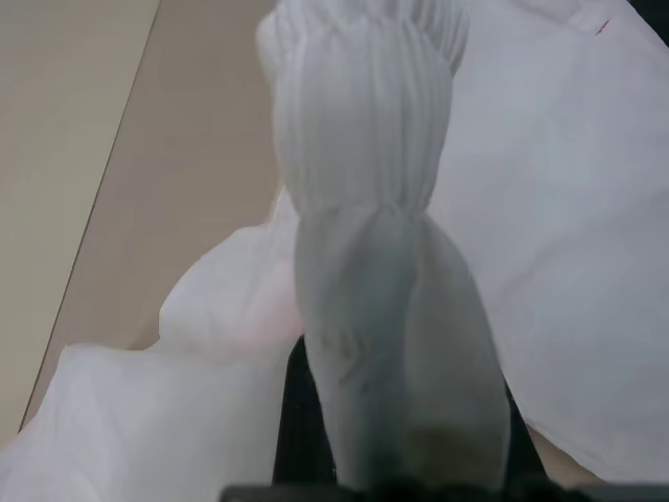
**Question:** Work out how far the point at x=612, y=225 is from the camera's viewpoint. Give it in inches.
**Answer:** about 8.8 in

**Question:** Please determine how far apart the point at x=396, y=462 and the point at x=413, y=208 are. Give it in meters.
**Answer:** about 0.048 m

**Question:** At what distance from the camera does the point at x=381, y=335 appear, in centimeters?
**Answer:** about 7.4 cm

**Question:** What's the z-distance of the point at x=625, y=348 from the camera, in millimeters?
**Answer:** about 198 mm

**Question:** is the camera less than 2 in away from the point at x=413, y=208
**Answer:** no

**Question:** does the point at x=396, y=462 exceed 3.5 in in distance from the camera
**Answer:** no

